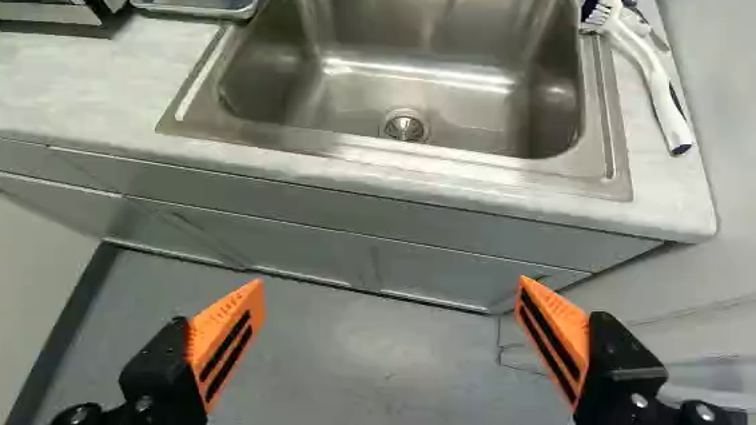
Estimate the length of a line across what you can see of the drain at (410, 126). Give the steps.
True span ≈ 9.5 cm
Edge pixels: (384, 126), (426, 126)
Apparent span = 426 - 384 = 42 px
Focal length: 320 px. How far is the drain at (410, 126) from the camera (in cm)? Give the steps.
Depth = focal length · true span / apparent span = 320 · 9.5 / 42 = 72.4 cm
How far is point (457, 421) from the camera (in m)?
1.036
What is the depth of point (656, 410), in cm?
10.2
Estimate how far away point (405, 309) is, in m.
1.181
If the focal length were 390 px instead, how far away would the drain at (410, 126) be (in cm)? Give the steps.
Depth = focal length · true span / apparent span = 390 · 9.5 / 42 = 88.2 cm
